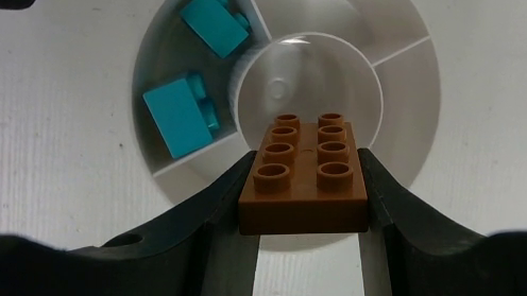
Query: Is the strip of image to the left of the white divided dish @ (x=408, y=49) narrower than the strip to its right?
Result: No
Query: Which way should a virtual pan shift the view, left or right, so that the white divided dish @ (x=408, y=49) drifts toward the centre?
Result: Right
